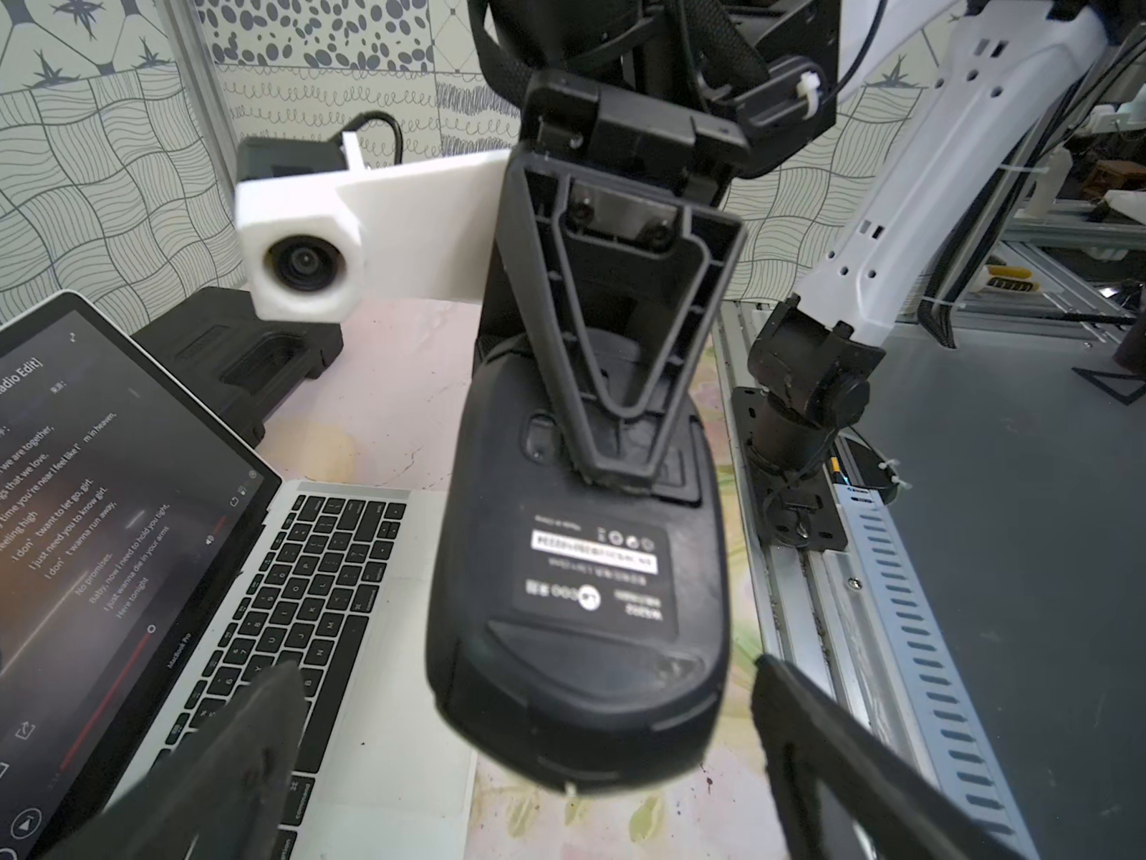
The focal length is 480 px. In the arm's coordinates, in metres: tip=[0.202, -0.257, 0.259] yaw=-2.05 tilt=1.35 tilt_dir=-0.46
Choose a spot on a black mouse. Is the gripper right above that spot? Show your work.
Black mouse: pixel (581, 646)
Where the gripper would land: (528, 691)
Error right in the picture: about 0.010 m
Error up in the picture: about -0.004 m
Picture right, in the arm's axes = (cos(yaw), sin(yaw)) = (cos(-2.05), sin(-2.05)) = (-0.461, -0.887)
Picture up, in the arm's axes = (-sin(yaw), cos(yaw)) = (0.887, -0.461)
Move = error right * picture right + error up * picture up = 0.010 * (-0.461, -0.887) + (-0.004) * (0.887, -0.461) = (-0.008, -0.007) m
Goal = tip + move = (0.202, -0.257) + (-0.008, -0.007) = (0.194, -0.264) m
Length of the move = sqrt((-0.008)^2 + (-0.007)^2) = 0.011 m
Lined up (within 0.02 m)? 0.011 < 0.02, so yes
